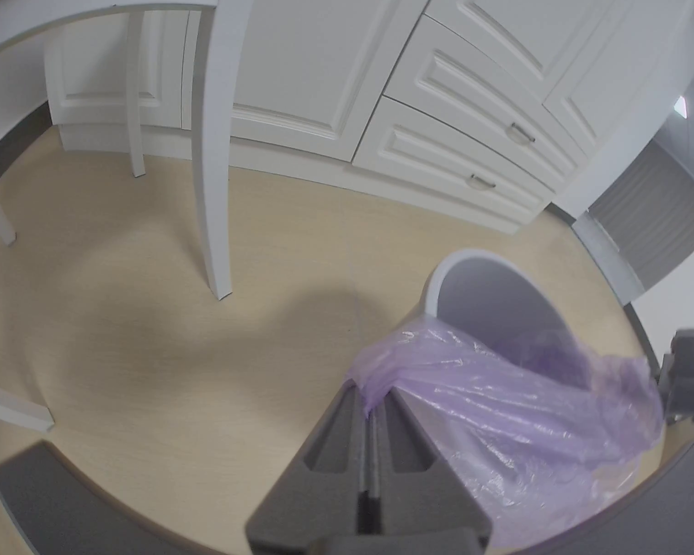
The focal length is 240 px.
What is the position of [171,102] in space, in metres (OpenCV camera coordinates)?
(-0.370, -0.347, 0.345)

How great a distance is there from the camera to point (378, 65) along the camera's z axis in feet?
1.144

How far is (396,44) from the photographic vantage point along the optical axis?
31.4cm

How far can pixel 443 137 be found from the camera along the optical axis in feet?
1.607

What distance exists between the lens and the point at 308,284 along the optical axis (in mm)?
416

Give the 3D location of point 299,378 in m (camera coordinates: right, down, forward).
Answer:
(-0.068, 0.143, 0.323)

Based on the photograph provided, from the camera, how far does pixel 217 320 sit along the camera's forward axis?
32.5cm

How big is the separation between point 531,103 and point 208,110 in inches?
27.41

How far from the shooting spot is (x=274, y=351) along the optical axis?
333 millimetres

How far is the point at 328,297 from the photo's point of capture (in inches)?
16.37

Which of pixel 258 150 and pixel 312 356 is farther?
pixel 258 150

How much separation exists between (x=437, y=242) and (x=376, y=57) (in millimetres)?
479

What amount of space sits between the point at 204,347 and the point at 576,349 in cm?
44.9

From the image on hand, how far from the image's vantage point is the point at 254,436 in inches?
10.20

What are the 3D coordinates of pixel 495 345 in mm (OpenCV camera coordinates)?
(192, 92, 270)

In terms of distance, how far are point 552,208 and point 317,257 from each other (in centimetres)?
214.6

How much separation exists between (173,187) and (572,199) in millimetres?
2543

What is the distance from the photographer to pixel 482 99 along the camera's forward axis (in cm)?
40.1

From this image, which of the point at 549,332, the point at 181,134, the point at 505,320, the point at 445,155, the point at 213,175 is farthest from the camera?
the point at 445,155

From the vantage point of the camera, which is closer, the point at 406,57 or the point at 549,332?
the point at 549,332

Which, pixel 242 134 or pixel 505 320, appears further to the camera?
pixel 242 134

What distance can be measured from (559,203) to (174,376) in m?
2.447

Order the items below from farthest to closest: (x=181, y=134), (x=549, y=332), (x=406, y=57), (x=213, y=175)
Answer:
(x=181, y=134) > (x=406, y=57) > (x=549, y=332) > (x=213, y=175)
